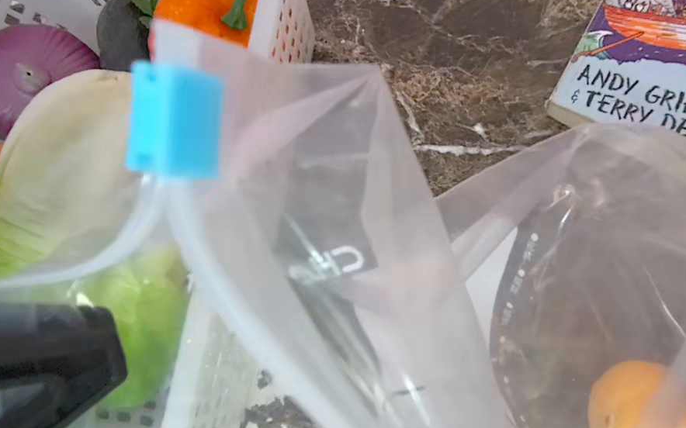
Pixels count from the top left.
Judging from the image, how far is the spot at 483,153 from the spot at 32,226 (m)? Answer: Straight line: 0.239 m.
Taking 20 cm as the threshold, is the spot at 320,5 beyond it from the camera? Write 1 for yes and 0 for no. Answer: 1
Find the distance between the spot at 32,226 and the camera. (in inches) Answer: 12.0 in.
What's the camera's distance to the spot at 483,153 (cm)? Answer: Roughly 32.7 cm.
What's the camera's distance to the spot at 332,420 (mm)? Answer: About 71 mm.
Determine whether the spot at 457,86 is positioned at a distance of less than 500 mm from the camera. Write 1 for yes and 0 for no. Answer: 1
